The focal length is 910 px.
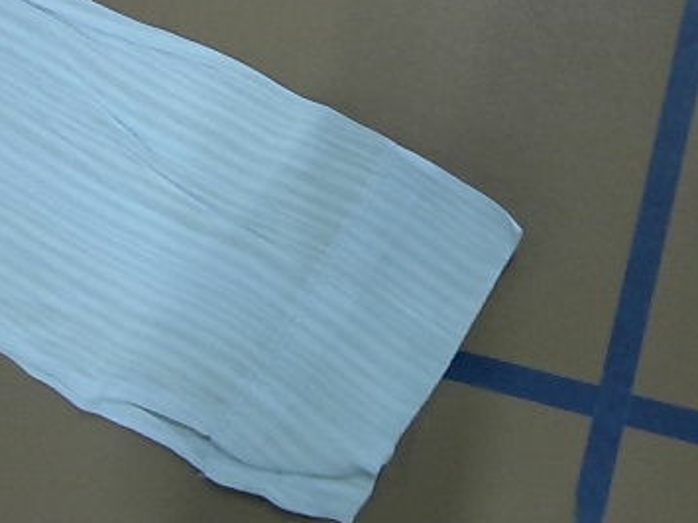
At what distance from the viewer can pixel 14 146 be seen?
0.311 m

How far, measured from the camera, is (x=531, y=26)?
28.9 centimetres

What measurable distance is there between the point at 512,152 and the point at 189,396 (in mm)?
130

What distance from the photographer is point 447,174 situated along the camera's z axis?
289 millimetres

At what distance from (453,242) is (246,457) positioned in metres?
0.093

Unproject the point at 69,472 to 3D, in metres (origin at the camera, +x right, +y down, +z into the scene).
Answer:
(-0.090, 0.068, 0.308)

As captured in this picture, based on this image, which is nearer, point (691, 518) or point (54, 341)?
point (691, 518)

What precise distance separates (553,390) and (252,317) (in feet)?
0.323

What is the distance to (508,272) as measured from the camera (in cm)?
29.0

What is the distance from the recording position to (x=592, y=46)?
28.7cm

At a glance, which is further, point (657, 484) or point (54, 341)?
point (54, 341)

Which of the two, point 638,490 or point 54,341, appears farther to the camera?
point 54,341

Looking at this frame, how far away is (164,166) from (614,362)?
0.522ft

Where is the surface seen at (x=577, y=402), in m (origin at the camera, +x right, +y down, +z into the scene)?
(0.072, 0.044, 0.287)

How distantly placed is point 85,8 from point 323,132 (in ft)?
0.304

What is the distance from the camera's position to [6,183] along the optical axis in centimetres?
31.1

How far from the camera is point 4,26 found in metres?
0.311

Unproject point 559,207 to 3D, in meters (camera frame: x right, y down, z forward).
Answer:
(0.067, -0.017, 0.288)

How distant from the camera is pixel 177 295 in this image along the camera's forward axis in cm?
30.0

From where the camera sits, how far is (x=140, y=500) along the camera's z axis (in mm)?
305

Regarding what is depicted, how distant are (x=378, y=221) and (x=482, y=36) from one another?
0.229 feet
